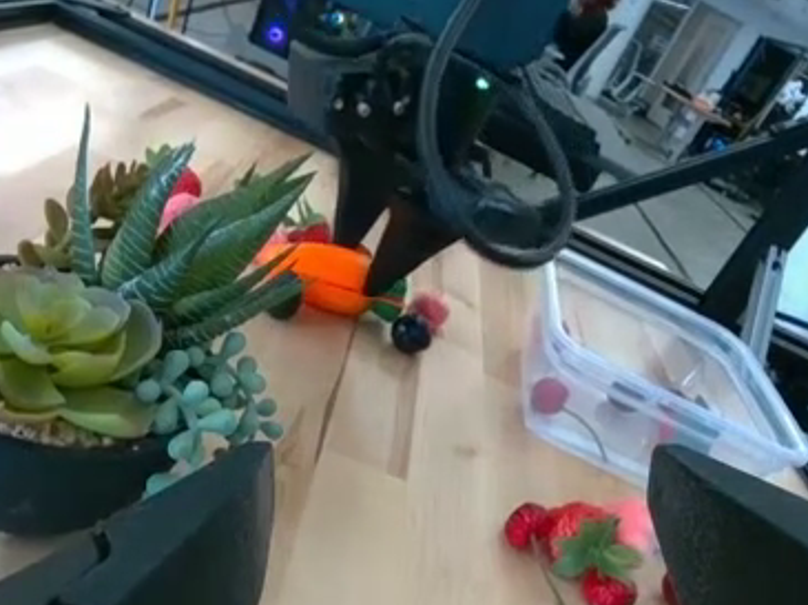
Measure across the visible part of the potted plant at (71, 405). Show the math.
Physical span: about 11.2 cm
Endpoints: (54, 533), (104, 168)
Apparent span = sqrt((104 - 54)^2 + (533 - 168)^2) = 368 px
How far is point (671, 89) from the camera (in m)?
3.431
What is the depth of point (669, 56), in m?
3.407
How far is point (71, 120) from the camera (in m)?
0.483
